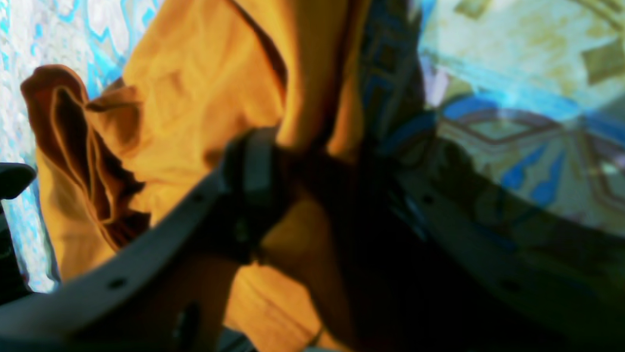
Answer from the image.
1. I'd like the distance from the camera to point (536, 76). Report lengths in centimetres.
8 centimeters.
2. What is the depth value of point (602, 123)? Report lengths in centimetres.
7 centimeters.
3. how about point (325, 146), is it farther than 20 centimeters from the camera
No.
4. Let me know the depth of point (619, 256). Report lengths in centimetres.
8 centimeters.
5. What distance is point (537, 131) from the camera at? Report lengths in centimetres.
8 centimeters.
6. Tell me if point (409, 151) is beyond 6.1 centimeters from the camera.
Yes.
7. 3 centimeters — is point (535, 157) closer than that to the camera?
No.
